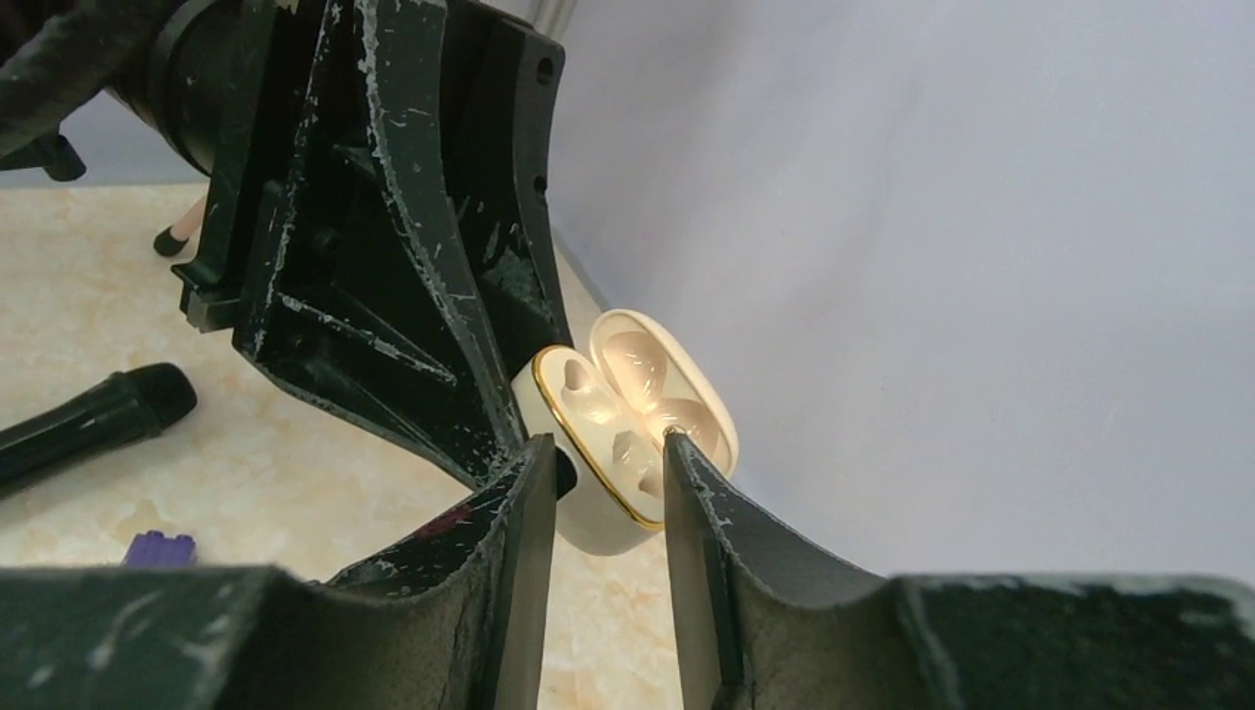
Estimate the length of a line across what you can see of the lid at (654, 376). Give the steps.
Actual size ≈ 5.2 cm
Endpoints: (605, 312), (730, 475)
Apparent size = sqrt((730 - 605)^2 + (475 - 312)^2) = 205 px
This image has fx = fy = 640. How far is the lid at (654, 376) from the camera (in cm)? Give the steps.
Distance = focal length * actual size / apparent size = 640 * 5.2 / 205 = 16.2 cm
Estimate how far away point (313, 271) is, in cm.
15.7
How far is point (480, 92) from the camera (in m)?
0.173
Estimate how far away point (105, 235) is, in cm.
52.3
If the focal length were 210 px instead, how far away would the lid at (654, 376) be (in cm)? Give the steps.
Distance = focal length * actual size / apparent size = 210 * 5.2 / 205 = 5.3 cm
